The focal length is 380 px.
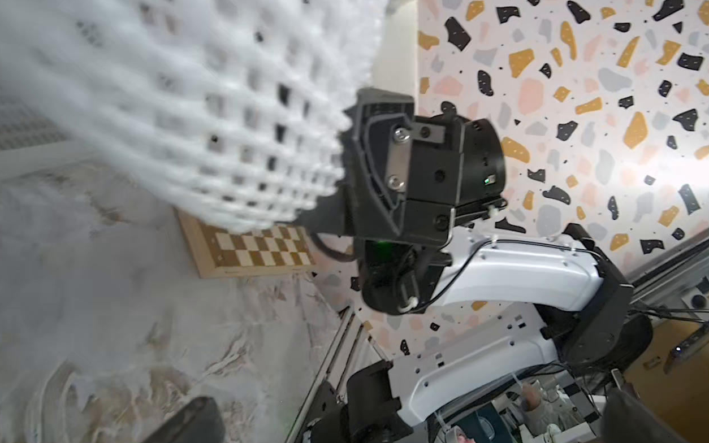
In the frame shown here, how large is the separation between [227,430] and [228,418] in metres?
0.012

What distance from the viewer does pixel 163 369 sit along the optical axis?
0.437 metres

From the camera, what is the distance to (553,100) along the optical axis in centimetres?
65.2

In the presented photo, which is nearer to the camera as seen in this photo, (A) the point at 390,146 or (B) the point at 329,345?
(A) the point at 390,146

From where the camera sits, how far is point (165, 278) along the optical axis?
499 mm

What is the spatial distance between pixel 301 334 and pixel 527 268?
414 millimetres

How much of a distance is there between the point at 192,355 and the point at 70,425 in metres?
0.128

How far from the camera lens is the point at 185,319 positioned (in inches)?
19.36

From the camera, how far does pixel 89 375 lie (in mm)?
382

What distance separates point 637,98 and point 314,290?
2.261 ft

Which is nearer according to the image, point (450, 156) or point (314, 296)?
point (450, 156)

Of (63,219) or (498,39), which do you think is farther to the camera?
(498,39)

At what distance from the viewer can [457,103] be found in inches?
27.07

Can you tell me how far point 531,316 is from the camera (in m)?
0.412

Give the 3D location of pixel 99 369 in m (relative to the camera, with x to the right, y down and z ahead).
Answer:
(-0.223, 0.123, 0.391)

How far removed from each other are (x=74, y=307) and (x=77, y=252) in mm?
58

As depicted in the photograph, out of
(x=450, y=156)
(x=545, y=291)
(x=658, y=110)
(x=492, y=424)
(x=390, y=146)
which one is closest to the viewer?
(x=390, y=146)

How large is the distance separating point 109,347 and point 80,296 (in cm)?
5.3

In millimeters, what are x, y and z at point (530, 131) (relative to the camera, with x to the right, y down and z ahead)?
(335, -160, 671)

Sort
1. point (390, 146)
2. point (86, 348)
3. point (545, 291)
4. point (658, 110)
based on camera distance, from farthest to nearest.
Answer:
point (658, 110), point (86, 348), point (545, 291), point (390, 146)

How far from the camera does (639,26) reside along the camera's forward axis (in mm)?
596

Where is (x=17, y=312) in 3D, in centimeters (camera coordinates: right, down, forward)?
(-27.3, 6.8, 36.7)

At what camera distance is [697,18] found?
0.571 m
